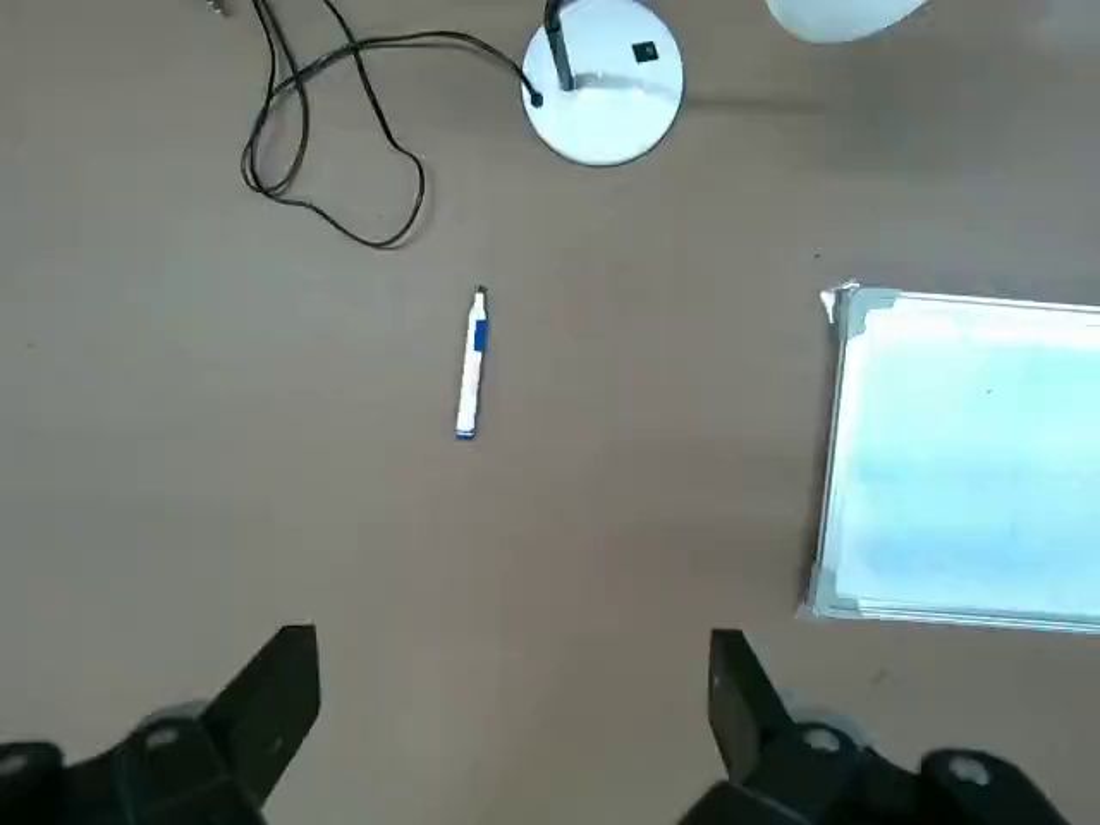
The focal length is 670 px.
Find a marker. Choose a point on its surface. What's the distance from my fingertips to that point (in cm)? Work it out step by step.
Where the fingertips would meet: pixel (517, 638), depth ≈ 15.6 cm
Marker: pixel (478, 317), depth ≈ 59.0 cm
Ahead = object depth − fingertip depth = 59.0 − 15.6 = 43.4 cm
Right of the fingertips ≈ -5.7 cm
Down from the fingertips ≈ -14.3 cm
Straight-line distance = √(ahead² + right² + down²) = √(43.4² + (-5.7)² + (-14.3)²) = 46.0 cm
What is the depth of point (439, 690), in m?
0.622
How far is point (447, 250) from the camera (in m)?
0.590
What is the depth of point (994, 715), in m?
0.618
